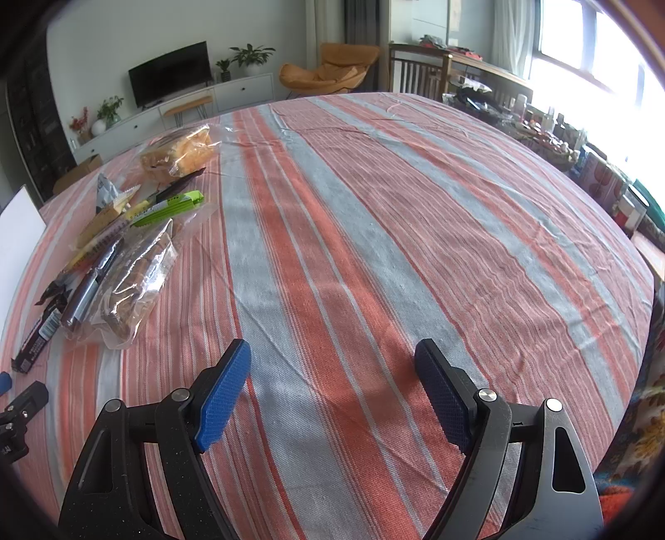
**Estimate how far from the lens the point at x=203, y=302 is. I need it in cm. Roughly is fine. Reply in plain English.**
The depth of the point at x=203, y=302 is 14 cm.

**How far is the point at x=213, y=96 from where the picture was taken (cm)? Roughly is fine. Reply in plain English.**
From the viewpoint of this photo, the point at x=213, y=96 is 185 cm away.

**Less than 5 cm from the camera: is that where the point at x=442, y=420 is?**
No

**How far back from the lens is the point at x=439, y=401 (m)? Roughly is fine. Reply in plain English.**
Looking through the camera, the point at x=439, y=401 is about 0.08 m away.

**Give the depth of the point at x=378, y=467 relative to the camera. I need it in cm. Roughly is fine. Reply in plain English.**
The point at x=378, y=467 lies at roughly 9 cm from the camera.

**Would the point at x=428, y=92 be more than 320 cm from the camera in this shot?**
No

